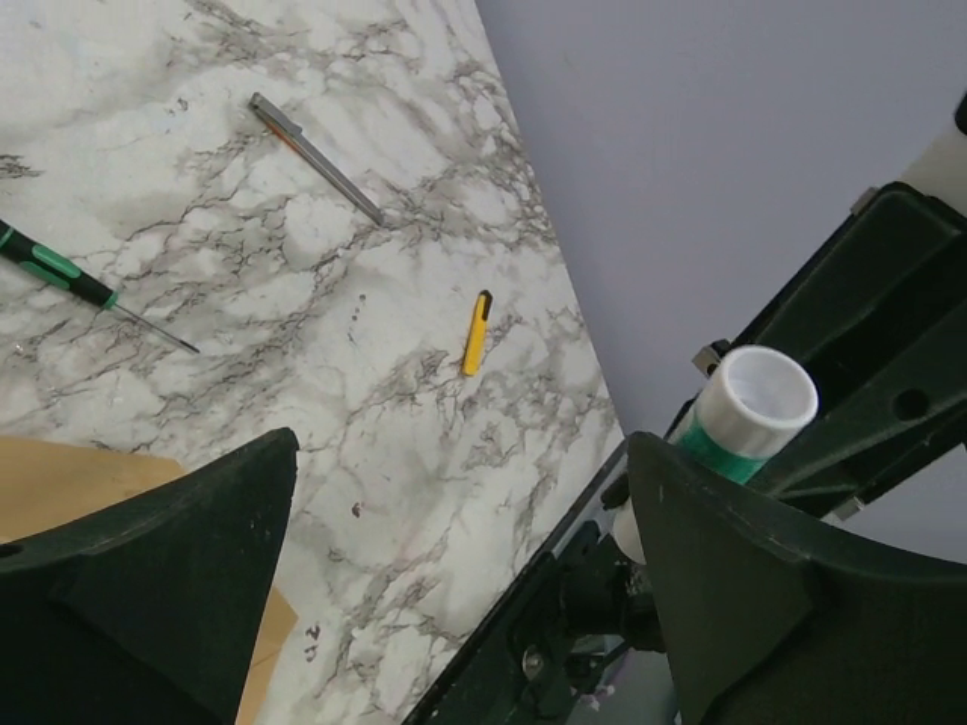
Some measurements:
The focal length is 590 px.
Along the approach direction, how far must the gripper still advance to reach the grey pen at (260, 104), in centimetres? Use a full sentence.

Along where the gripper points, the separation between its tips and the grey pen at (260, 104) is 30.8 cm.

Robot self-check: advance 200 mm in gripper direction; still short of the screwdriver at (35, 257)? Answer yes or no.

No

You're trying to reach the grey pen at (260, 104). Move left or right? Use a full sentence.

In this image, the grey pen at (260, 104) sits on the gripper's left.

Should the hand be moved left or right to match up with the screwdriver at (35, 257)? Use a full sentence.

In the photo, the screwdriver at (35, 257) is found to the left of the gripper.

